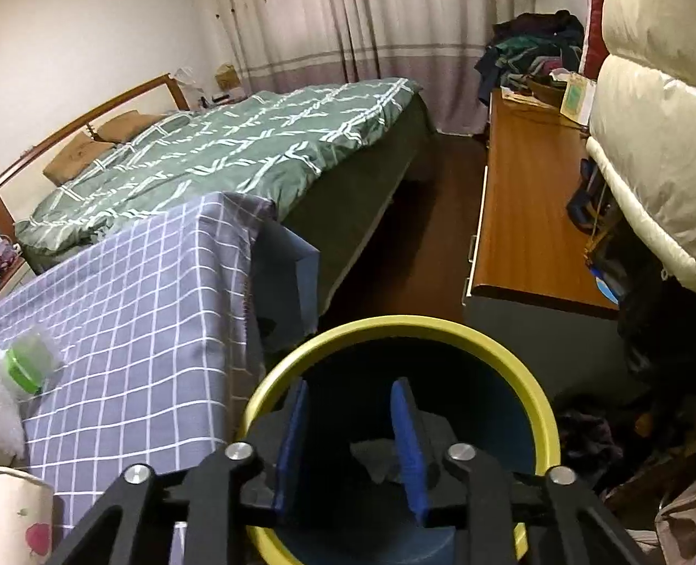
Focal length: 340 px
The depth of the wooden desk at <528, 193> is 26 in.
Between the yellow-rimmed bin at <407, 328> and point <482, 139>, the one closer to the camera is the yellow-rimmed bin at <407, 328>.
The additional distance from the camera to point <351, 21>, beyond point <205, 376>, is 77 in.
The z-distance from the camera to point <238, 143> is 49 in.
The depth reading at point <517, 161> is 31 in.
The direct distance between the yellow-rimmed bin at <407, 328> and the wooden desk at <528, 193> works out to 22 in.
